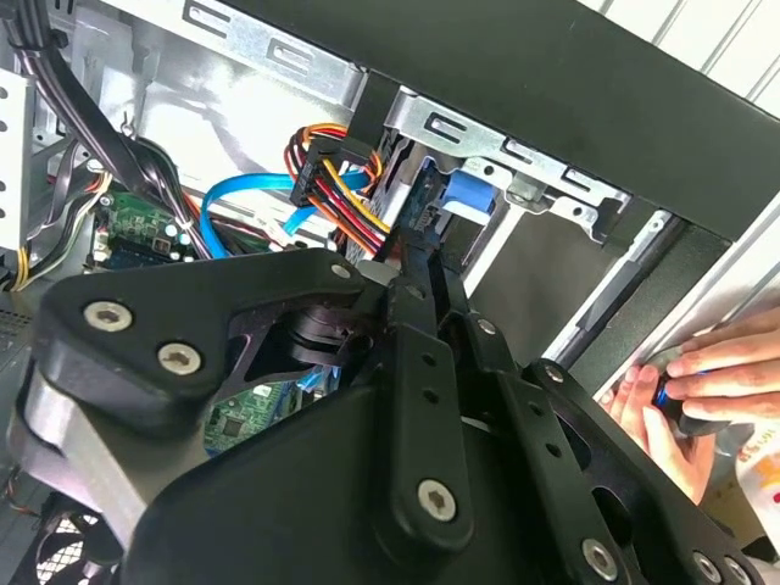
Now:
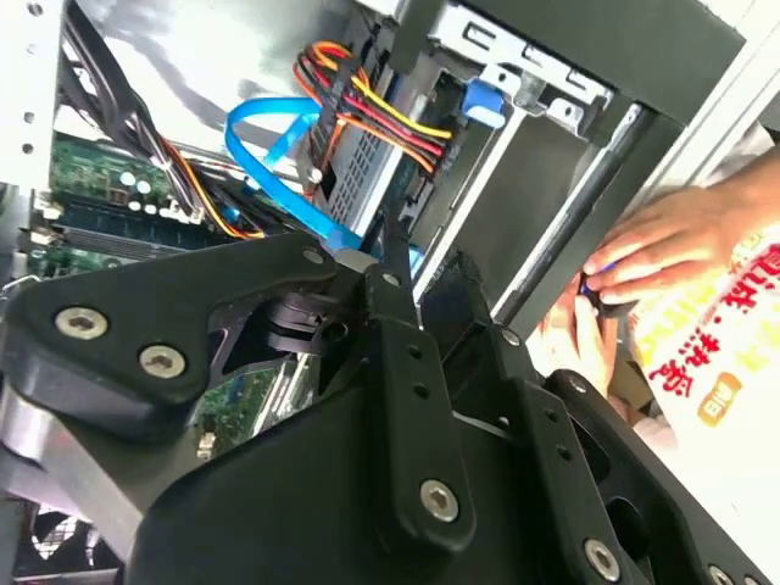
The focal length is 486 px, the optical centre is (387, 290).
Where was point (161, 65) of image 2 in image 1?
[214, 129]
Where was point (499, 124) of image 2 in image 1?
[488, 221]
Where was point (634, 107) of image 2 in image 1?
[660, 214]
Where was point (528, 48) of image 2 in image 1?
[509, 142]
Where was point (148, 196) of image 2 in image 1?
[188, 248]
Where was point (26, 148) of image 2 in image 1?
[0, 212]
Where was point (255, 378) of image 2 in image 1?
hidden
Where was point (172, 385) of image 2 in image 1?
on the gripper
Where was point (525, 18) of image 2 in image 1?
[498, 110]
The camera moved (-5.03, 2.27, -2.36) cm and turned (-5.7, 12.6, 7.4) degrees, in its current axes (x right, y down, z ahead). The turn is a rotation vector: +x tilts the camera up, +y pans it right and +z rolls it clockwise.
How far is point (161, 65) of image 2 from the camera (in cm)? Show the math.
Match in image 1: (214, 129)
Lens distortion: small
Corrected for the turn = (214, 129) rotated by (5.7, -12.6, -7.4) degrees = (44, 85)
Shift in x = 44 - 161 = -117 px
Pixels from centre = 44 - 387 = -343 px
Depth = (focal length * move right - pixels from centre * move ahead) / shift = (486 * (-5.03) - (-343) * (-2.36)) / (-117) = (-2444.58 - 809.48) / (-117) = -3254.06 / (-117) = 27.8 cm
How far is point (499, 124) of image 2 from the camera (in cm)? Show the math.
Match in image 1: (488, 221)
Lens distortion: small
Corrected for the turn = (488, 221) rotated by (5.7, -12.6, -7.4) degrees = (368, 167)
Shift in x = 368 - 499 = -131 px
Pixels from centre = 368 - 387 = -19 px
Depth = (focal length * move right - pixels from centre * move ahead) / shift = (486 * (-5.03) - (-19) * (-2.36)) / (-131) = (-2444.58 - 44.84) / (-131) = -2489.42 / (-131) = 19.0 cm
